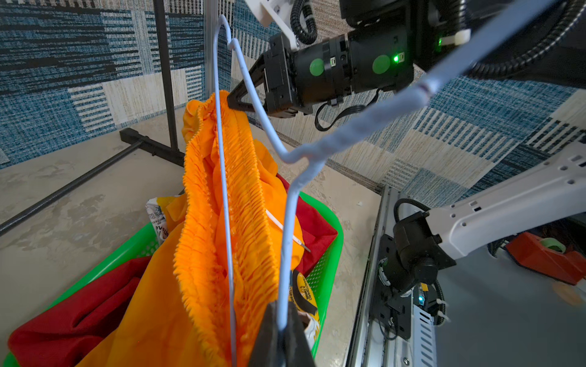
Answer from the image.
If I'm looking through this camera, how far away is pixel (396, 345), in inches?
13.0 inches

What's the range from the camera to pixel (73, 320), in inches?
7.7 inches

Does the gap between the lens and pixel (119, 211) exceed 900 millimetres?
No

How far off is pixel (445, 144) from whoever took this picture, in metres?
0.531 metres

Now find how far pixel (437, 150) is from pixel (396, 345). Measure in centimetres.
44.9 centimetres

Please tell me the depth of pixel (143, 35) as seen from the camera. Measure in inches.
22.1 inches

